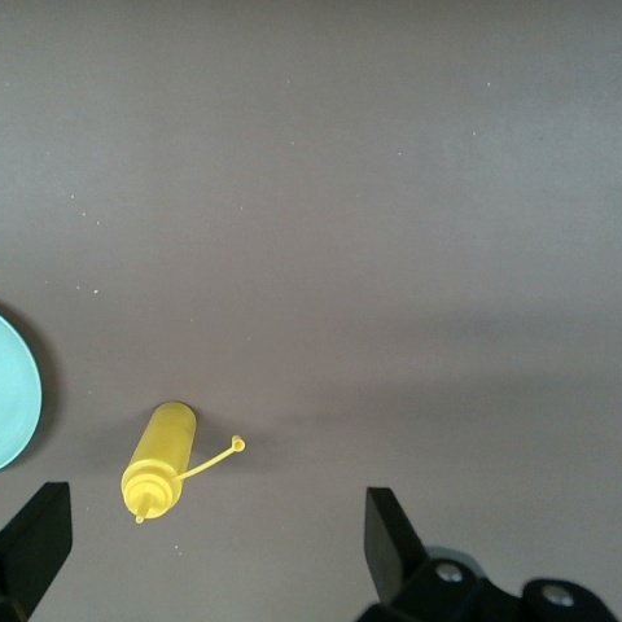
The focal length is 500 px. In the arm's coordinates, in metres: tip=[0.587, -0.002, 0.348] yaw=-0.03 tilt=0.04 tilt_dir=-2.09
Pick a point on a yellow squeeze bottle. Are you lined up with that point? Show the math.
Yellow squeeze bottle: pixel (156, 473)
Spot straight below the gripper: (247, 321)
Offset right in the picture ≈ -0.068 m
Offset up in the picture ≈ -0.094 m
Picture right, in the arm's axes = (cos(yaw), sin(yaw)) = (cos(-0.03), sin(-0.03)) = (1.000, -0.030)
Picture up, in the arm's axes = (-sin(yaw), cos(yaw)) = (0.030, 1.000)
Move = offset right × picture right + offset up × picture up = -0.068 × (1.000, -0.030) + (-0.094) × (0.030, 1.000) = (-0.071, -0.092) m
New position = tip + move = (0.587, -0.002) + (-0.071, -0.092) = (0.516, -0.094) m
Length of the move = √((-0.071)² + (-0.092)²) = 0.116 m
Lined up (within 0.02 m)? 0.116 ≥ 0.02, so no
